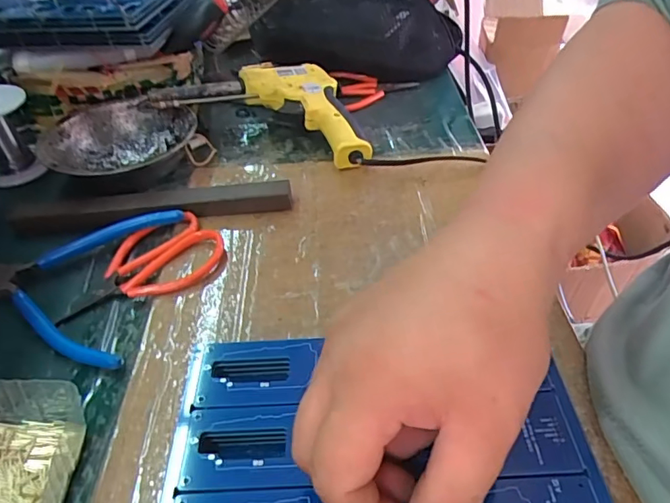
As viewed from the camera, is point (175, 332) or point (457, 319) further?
point (175, 332)

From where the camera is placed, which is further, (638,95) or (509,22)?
(509,22)

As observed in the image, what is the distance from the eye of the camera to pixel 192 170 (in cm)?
45.0

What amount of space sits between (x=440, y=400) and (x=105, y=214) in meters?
0.310

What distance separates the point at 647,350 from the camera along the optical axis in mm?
263

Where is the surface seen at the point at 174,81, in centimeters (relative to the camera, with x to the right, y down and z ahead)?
(-15.1, -16.0, 47.7)

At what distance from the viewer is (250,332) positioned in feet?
1.024

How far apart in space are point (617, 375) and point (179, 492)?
0.744 feet

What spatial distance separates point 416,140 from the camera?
469mm

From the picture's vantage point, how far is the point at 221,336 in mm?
311

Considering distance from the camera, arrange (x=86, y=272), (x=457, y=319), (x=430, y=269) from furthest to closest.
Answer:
(x=86, y=272) > (x=430, y=269) > (x=457, y=319)

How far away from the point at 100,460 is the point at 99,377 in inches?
2.10

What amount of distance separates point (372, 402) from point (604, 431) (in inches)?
5.80

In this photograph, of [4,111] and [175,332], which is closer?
[175,332]

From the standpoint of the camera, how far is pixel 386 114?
1.657 ft

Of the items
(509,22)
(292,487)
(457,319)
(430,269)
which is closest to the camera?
(457,319)

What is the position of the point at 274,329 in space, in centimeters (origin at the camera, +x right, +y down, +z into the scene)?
(-3.7, 4.8, 31.2)

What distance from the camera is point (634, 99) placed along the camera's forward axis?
0.259 meters

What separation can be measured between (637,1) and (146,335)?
13.66 inches

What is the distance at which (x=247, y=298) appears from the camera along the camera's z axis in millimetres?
332

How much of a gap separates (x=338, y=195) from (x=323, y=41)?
0.697 ft

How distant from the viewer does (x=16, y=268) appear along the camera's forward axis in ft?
1.151

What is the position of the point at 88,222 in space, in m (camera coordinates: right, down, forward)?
(-0.189, -0.023, 0.389)
